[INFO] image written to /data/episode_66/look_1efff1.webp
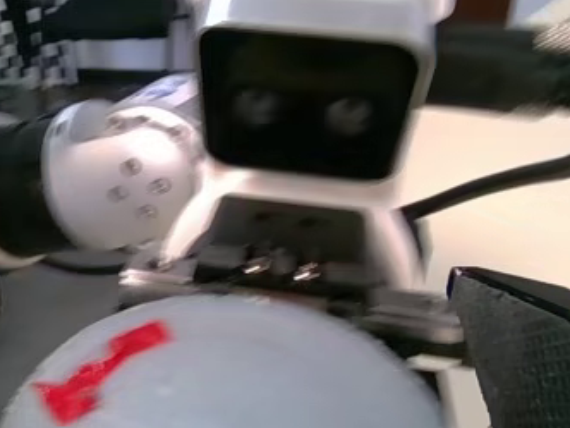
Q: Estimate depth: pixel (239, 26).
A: 0.117 meters.
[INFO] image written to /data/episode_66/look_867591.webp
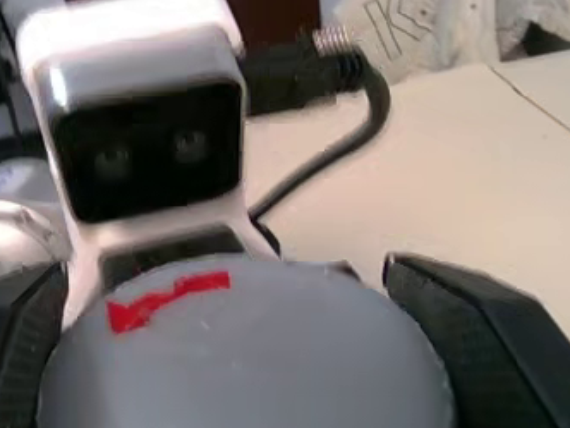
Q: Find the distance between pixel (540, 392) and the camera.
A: 0.069 meters.
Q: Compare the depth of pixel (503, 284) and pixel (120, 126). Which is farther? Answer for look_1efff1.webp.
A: Pixel (120, 126).
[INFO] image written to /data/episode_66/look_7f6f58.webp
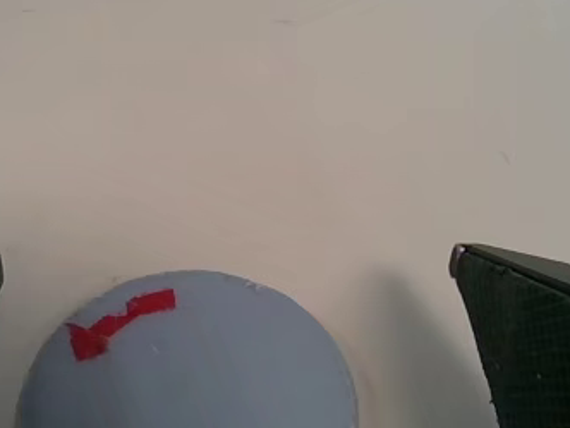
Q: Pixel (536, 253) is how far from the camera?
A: 0.130 meters.
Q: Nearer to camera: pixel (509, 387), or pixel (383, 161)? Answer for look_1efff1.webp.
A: Pixel (509, 387).
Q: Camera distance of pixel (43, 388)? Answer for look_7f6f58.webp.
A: 0.083 meters.
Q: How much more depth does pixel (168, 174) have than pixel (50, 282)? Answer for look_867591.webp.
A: 0.063 meters.
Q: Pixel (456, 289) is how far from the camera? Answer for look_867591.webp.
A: 0.087 meters.
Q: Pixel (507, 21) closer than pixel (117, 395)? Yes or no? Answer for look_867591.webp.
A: No.
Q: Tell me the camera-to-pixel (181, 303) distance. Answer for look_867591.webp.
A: 0.085 meters.
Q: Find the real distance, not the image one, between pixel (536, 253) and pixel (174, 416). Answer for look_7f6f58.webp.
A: 0.077 meters.
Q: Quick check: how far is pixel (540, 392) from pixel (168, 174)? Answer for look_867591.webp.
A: 0.098 meters.
